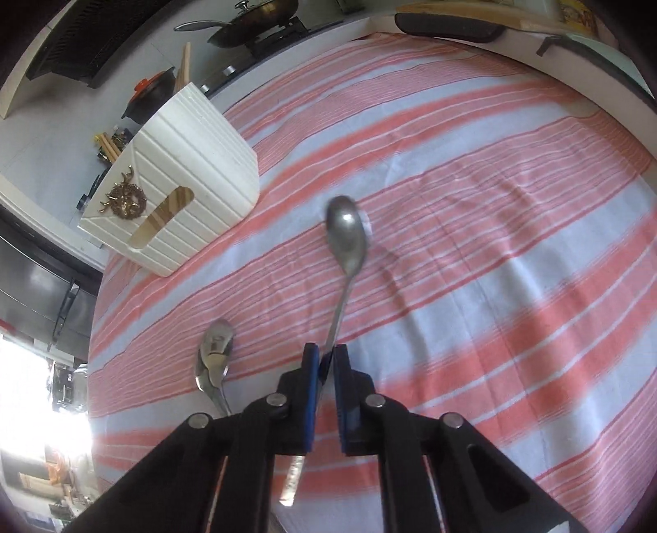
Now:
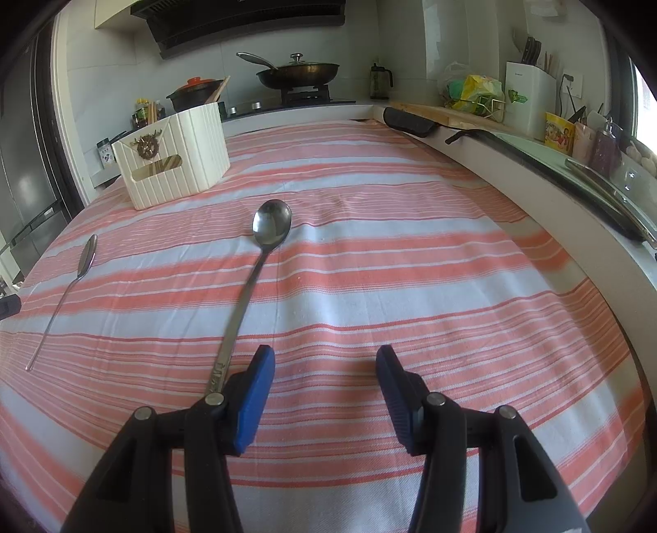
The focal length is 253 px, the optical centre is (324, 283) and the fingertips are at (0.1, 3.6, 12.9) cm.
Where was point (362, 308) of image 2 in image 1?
[617, 390]
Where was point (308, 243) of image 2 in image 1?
[540, 305]
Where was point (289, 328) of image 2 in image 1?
[562, 458]
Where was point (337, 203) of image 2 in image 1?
[514, 194]
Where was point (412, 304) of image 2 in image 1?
out of view
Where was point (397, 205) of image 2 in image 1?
[571, 178]
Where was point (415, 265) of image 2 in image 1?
[638, 299]
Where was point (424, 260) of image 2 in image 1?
[640, 287]
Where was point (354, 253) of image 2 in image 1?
[594, 305]
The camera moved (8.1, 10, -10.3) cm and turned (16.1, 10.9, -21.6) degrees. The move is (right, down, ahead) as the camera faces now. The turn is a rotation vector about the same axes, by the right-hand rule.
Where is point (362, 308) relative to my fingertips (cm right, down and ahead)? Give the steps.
Match in image 1: (617, 390)
Lens distortion: too large to triangulate
Estimated depth: about 14.7 cm
Right of the camera = (x - centre x) * depth / focal length = (362 - 324) * 14.7 / 253 = 2.2 cm
Down from the camera = (y - centre y) * depth / focal length = (308 - 283) * 14.7 / 253 = 1.5 cm
Offset = (right, down, depth) - fingertips = (2.2, 1.5, 14.7) - (0.1, 3.6, 12.9) = (2.1, -2.1, 1.8) cm
If I closed now, would that point be between the fingertips? no
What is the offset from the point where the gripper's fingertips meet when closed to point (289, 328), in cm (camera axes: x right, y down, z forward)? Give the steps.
Match in image 1: (562, 458)
Lens distortion: too large to triangulate
Estimated depth: about 14.0 cm
Right of the camera = (x - centre x) * depth / focal length = (289 - 324) * 14.0 / 253 = -1.9 cm
Down from the camera = (y - centre y) * depth / focal length = (328 - 283) * 14.0 / 253 = 2.5 cm
Offset = (right, down, depth) - fingertips = (-1.9, 2.5, 14.0) - (0.1, 3.6, 12.9) = (-2.0, -1.1, 1.1) cm
If I closed now, would that point be between the fingertips? maybe
